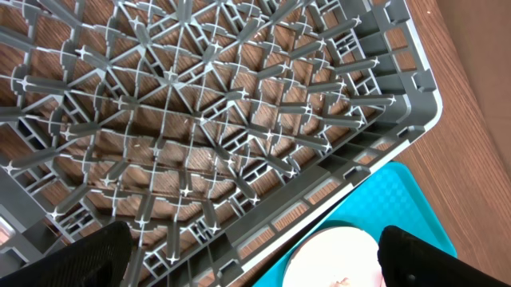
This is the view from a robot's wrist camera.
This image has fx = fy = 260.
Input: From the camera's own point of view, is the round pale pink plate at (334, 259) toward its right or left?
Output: Right
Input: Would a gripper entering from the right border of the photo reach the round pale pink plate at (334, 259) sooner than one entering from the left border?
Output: Yes
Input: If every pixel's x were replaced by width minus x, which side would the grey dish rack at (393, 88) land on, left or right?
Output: Left
